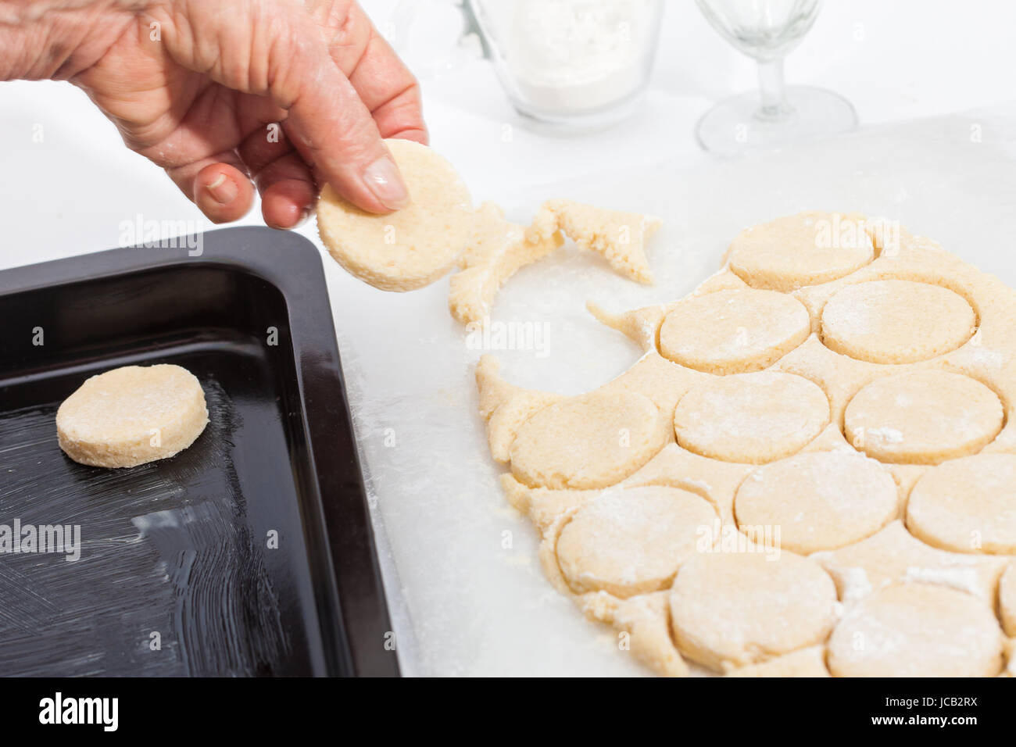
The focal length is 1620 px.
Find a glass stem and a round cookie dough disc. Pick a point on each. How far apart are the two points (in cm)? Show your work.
Glass stem: at (772, 91), depth ≈ 73.5 cm
Round cookie dough disc: at (917, 634), depth ≈ 47.5 cm
Difference across the image ≈ 20.5 cm
Depth difference = 73.5 - 47.5 = 26.0 cm
Distance = sqrt(difference across the image^2 + depth difference^2) = sqrt(20.5^2 + 26.0^2) = 33.1 cm
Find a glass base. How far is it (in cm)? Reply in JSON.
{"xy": [770, 130], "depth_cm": 73.0}
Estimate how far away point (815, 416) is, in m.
0.538
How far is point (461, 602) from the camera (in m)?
0.517
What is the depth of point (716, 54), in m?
0.815
